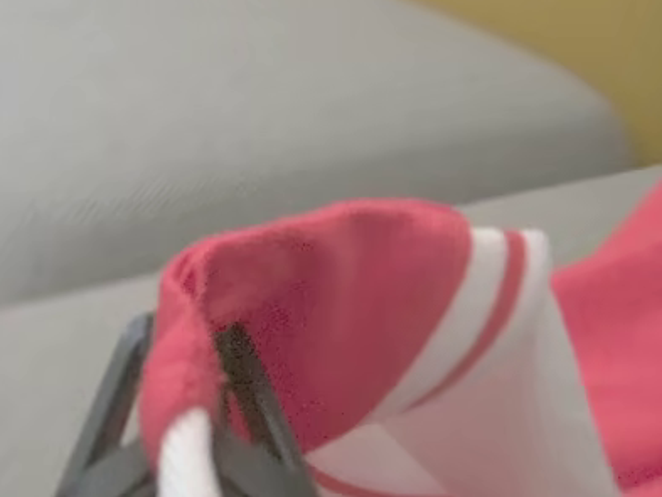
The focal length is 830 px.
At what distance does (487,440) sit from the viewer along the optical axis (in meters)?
0.137

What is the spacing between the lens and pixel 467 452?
13.8 centimetres

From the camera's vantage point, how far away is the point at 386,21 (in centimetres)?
84.6

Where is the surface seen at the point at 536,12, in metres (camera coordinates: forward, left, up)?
(0.887, -0.203, 0.238)

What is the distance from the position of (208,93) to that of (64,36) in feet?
0.599

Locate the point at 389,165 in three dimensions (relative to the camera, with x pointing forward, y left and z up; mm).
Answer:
(626, -41, 60)

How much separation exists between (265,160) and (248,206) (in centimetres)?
3.8

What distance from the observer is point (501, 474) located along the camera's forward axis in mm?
141

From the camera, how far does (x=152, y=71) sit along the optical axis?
647 millimetres

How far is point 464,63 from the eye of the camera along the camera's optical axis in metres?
0.761

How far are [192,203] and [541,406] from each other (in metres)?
0.433

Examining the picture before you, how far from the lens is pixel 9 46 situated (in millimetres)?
703

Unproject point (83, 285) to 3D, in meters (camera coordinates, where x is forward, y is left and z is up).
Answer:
(0.519, 0.160, -0.024)

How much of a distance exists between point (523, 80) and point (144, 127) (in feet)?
1.145

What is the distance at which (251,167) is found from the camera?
1.888ft

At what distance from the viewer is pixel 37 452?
26.2 centimetres
